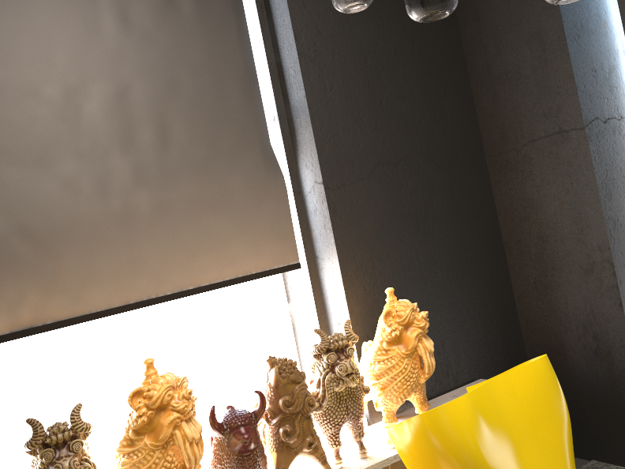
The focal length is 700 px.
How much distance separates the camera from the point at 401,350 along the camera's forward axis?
9.57 feet

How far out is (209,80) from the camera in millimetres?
3315

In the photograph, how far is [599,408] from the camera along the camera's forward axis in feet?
11.8

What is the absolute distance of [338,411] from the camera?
9.33ft

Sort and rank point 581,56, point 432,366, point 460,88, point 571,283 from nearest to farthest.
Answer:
1. point 432,366
2. point 581,56
3. point 571,283
4. point 460,88

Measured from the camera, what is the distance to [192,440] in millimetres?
2417

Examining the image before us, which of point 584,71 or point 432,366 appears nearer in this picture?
point 432,366

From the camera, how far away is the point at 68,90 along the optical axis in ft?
9.77

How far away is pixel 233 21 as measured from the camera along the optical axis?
3.40 meters

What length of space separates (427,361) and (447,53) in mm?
1795

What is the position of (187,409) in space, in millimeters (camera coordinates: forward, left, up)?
(2407, 419, -584)

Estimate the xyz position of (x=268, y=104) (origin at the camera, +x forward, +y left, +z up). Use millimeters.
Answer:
(3542, 224, 664)

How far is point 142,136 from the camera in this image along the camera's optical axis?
3.13 meters

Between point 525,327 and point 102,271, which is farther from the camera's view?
point 525,327

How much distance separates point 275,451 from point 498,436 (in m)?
0.85

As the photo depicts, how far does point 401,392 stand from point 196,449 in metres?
0.92

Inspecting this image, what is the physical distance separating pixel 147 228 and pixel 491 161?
194 centimetres

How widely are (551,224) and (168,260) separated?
1951 millimetres

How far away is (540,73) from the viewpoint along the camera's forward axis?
3.48m

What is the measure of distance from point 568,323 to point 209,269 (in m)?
1.88

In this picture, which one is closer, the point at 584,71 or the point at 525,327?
the point at 584,71

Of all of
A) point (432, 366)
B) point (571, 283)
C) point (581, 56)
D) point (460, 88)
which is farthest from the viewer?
point (460, 88)

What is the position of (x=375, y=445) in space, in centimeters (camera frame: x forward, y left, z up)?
(306, -27, -90)
